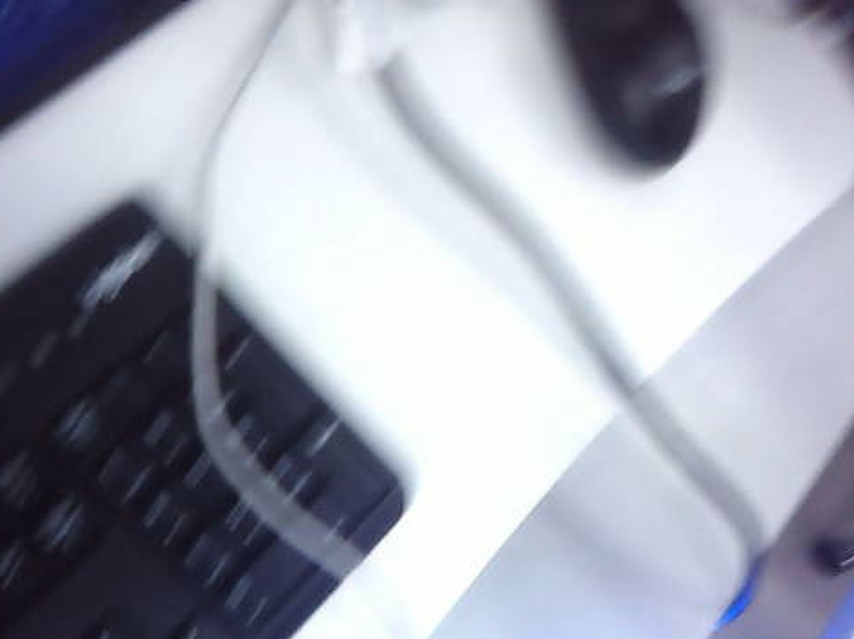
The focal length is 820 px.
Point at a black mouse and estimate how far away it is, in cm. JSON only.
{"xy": [636, 53], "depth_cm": 34.0}
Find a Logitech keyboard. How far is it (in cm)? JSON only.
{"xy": [15, 585], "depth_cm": 24.5}
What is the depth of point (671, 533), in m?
0.407
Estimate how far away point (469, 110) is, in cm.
34.7
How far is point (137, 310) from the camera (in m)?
0.270
